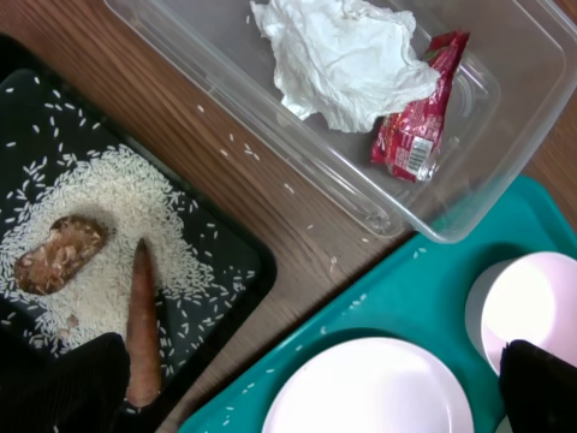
What's the physical length of the lumpy brown scrap at column 48, row 265?

approximately 6.8 cm

distance camera the lumpy brown scrap at column 48, row 265

approximately 28.0 cm

gripper aperture needed for the lumpy brown scrap at column 48, row 265?

approximately 3.0 cm

